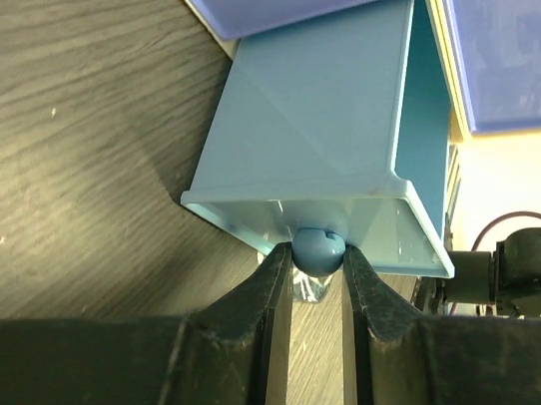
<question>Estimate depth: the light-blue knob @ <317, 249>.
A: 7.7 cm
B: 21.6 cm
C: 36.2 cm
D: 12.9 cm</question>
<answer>D</answer>
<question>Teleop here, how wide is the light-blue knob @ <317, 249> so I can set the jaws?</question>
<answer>1.7 cm.</answer>
